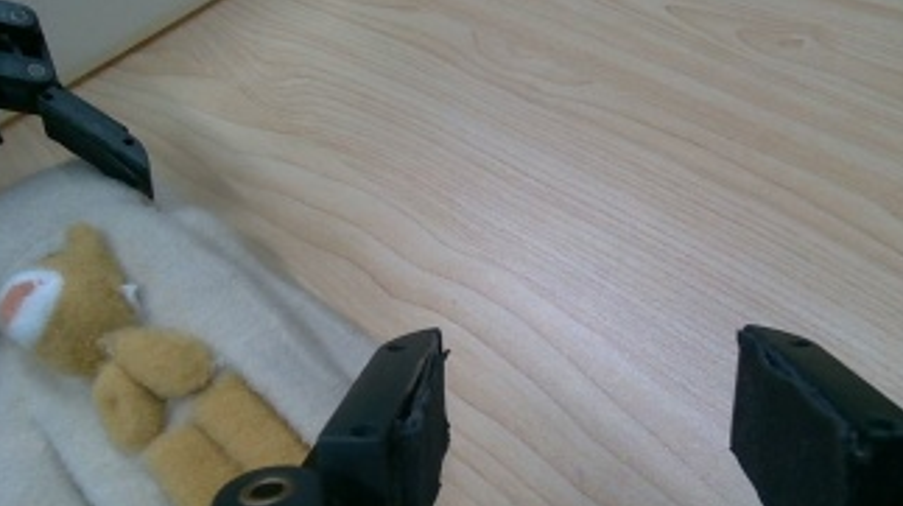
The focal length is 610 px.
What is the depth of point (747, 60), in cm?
25.4
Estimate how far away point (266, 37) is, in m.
0.324
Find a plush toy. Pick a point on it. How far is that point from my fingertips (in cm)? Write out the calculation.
Where the fingertips would meet: pixel (586, 376), depth ~ 11.2 cm
Plush toy: pixel (68, 308), depth ~ 16.6 cm
Forward = object depth - fingertip depth = 16.6 - 11.2 = 5.4 cm
Right of the fingertips ~ -13.8 cm
Down from the fingertips ~ -1.4 cm
Distance = sqrt(forward**2 + right**2 + down**2) = sqrt(5.4**2 + (-13.8)**2 + (-1.4)**2) = 14.9 cm
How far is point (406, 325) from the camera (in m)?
0.207
